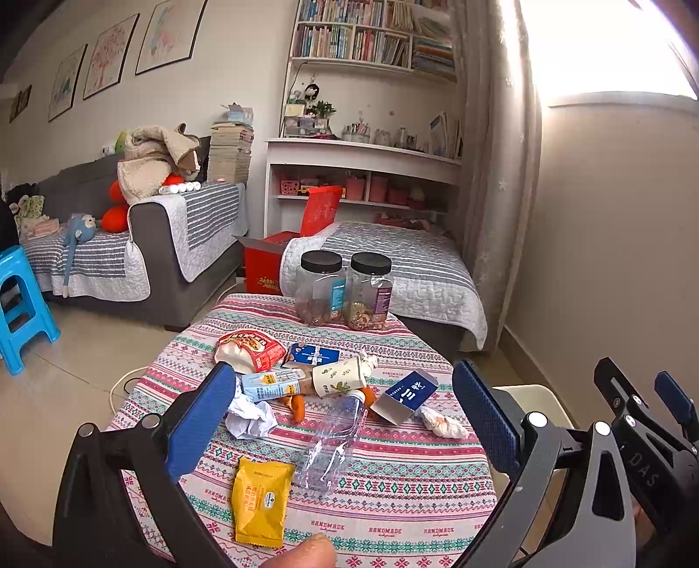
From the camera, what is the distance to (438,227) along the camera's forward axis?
4.403 feet

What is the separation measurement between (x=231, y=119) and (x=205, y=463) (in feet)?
4.868

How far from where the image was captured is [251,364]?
17.54 inches

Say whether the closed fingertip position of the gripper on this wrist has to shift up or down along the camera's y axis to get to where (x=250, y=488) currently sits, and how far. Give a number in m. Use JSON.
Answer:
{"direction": "down", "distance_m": 0.218}

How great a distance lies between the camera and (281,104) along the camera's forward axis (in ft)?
4.080

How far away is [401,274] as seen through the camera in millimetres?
710

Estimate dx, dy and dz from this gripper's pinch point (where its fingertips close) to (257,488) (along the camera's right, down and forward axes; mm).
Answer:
(-110, 219, 130)

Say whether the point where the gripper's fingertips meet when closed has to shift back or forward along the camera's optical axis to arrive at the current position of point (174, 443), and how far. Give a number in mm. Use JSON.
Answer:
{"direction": "back", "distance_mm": 72}

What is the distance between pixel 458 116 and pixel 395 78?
1.524 ft

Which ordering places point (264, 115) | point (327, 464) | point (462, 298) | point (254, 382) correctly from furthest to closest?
point (264, 115), point (462, 298), point (254, 382), point (327, 464)

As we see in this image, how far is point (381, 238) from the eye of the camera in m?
0.929

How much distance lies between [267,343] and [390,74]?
1590mm

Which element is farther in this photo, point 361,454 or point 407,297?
point 407,297

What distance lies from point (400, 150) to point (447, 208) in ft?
1.851

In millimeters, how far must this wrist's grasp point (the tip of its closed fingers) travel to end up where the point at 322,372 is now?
311

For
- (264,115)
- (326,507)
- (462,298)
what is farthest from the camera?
(264,115)

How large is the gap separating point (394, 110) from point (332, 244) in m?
1.120

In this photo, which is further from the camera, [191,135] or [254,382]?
[191,135]

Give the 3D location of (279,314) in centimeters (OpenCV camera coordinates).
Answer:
(-15.9, 6.3, 65.2)

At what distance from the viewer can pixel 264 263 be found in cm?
105.5

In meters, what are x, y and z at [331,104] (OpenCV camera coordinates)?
(-0.075, -1.072, 1.297)

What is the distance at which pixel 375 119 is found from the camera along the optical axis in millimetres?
1349

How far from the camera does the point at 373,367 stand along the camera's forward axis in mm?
521

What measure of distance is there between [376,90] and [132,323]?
69.96 inches

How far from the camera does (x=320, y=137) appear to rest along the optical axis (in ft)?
3.896

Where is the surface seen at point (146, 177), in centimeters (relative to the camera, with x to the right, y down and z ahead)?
(-74.3, -41.9, 74.2)

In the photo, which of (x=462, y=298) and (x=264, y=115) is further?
(x=264, y=115)
